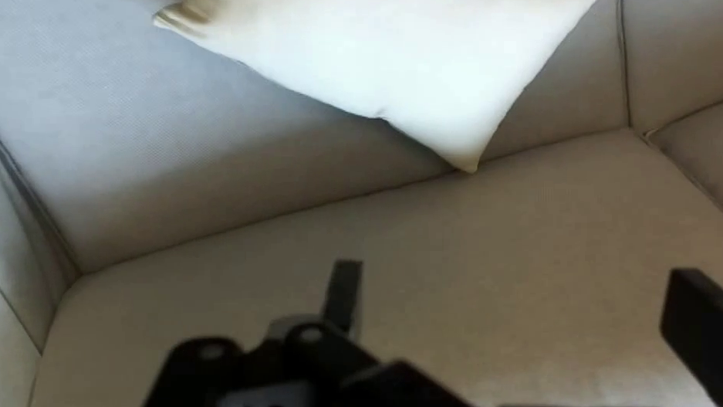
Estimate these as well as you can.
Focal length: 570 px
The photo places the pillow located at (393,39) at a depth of 61.4 cm.
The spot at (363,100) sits 64.8 cm from the camera.
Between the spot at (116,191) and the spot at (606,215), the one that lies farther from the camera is the spot at (116,191).
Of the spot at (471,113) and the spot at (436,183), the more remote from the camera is the spot at (436,183).
